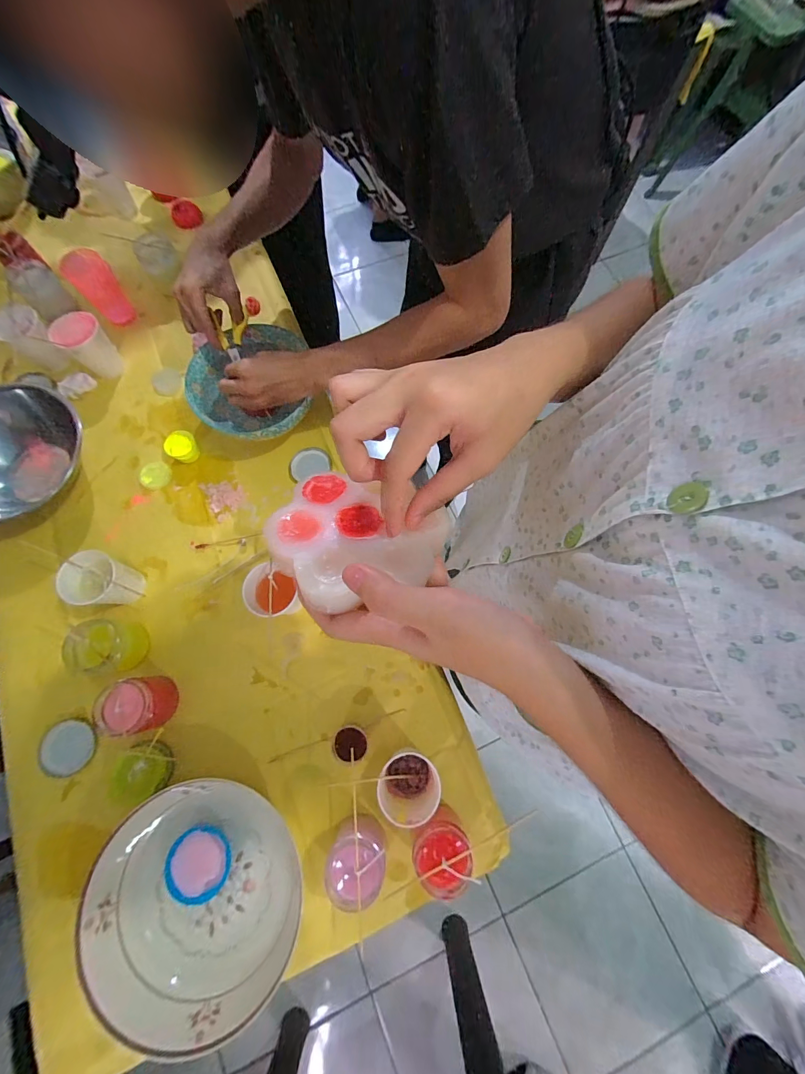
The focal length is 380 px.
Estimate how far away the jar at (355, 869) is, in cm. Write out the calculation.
Edges: (363, 815), (356, 911)
Real size ≈ 11.3 cm
Apparent size = √((363 - 356)² + (911 - 815)²) = 96 px
Distance = focal length · real size / apparent size = 380 · 11.3 / 96 = 44.7 cm
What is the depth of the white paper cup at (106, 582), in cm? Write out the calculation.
Edges: (54, 580), (146, 580)
Real size ≈ 13.1 cm
Apparent size = 146 - 54 = 92 px
Distance = focal length · real size / apparent size = 380 · 13.1 / 92 = 54.1 cm
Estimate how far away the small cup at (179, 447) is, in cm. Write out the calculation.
Edges: (163, 447), (198, 447)
Real size ≈ 6.0 cm
Apparent size = 198 - 163 = 35 px
Distance = focal length · real size / apparent size = 380 · 6.0 / 35 = 65.1 cm
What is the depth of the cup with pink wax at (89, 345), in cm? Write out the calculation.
Edges: (54, 320), (122, 372)
Real size ≈ 15.2 cm
Apparent size = √((122 - 54)² + (372 - 320)²) = 86 px
Distance = focal length · real size / apparent size = 380 · 15.2 / 86 = 67.2 cm
